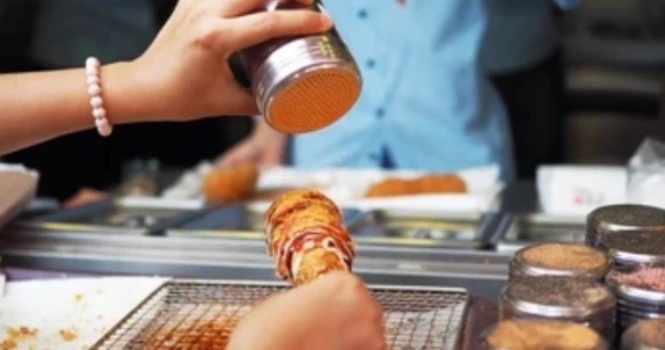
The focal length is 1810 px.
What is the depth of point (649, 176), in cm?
145.3
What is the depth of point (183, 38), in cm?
126.6
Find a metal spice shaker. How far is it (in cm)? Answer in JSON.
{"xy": [561, 303], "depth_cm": 117.9}
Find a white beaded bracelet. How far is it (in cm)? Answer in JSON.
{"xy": [96, 96], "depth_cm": 129.2}
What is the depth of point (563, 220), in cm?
163.3
